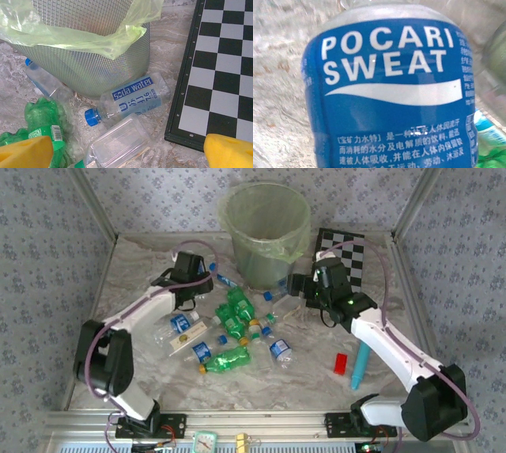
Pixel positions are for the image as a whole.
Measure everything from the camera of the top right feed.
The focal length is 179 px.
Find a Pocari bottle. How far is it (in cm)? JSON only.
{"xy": [388, 109], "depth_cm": 5.4}
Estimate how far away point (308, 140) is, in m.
0.20
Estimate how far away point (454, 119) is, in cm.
6.1
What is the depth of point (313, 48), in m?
0.06
